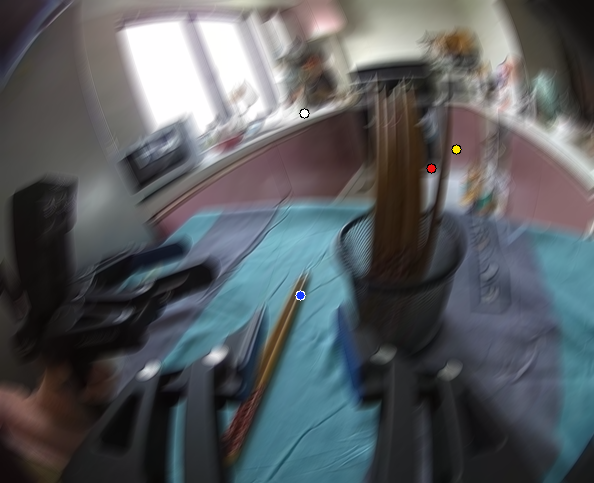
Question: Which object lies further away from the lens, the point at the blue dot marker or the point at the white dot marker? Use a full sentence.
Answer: Of the point at the blue dot marker and the point at the white dot marker, the more distant from the viewpoint is the point at the white dot marker.

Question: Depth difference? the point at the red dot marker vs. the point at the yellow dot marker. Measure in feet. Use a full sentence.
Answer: The depth offset of the point at the red dot marker relative to the point at the yellow dot marker is 0.9 feet.

